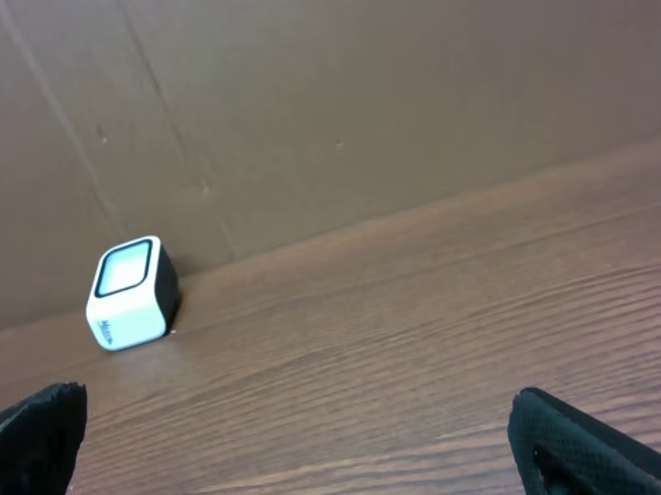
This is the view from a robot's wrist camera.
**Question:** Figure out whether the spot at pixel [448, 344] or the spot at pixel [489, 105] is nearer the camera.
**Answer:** spot at pixel [448, 344]

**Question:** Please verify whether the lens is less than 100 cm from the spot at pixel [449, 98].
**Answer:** Yes

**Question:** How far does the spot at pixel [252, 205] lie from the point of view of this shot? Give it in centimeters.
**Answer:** 61.5

